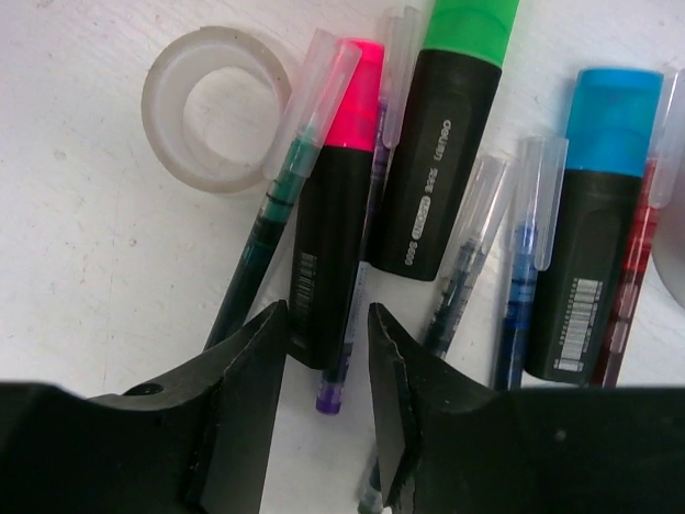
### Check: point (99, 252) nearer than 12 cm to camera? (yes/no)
no

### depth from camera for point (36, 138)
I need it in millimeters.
roughly 157 mm

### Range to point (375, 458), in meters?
roughly 0.166 m

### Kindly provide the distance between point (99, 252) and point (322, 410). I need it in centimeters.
roughly 10.2 cm

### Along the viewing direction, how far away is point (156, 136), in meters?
roughly 0.148 m

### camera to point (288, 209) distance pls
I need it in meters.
roughly 0.134 m

